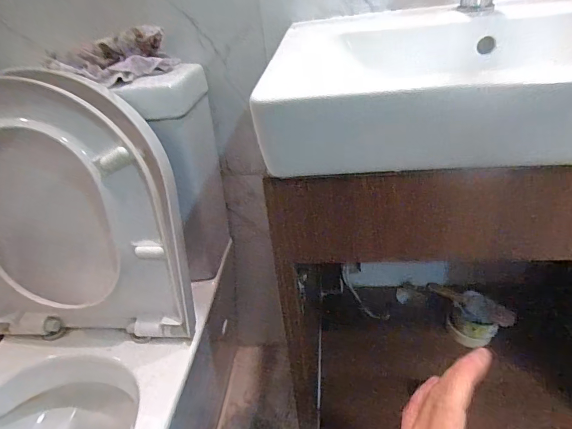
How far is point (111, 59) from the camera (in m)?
0.575
